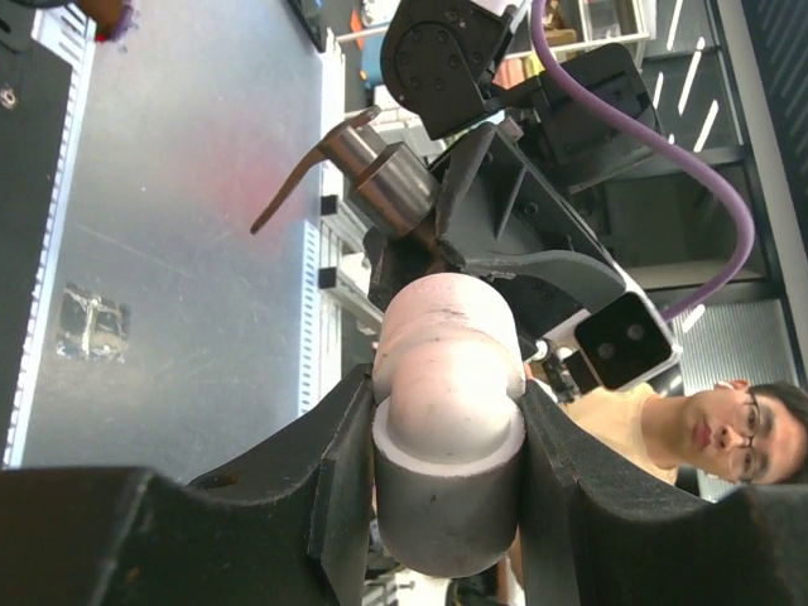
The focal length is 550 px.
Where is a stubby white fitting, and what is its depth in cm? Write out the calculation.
Position in the image: (450, 378)
Edge pixels: (373, 426), (524, 426)
Size in pixels = 524 - 373 = 151 px
Real size ~ 3.0 cm
Depth = focal length * real size / size in pixels = 550 * 3.0 / 151 = 10.9 cm
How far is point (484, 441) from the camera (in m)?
0.092
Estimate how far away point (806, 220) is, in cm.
368.3
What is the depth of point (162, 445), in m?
0.414
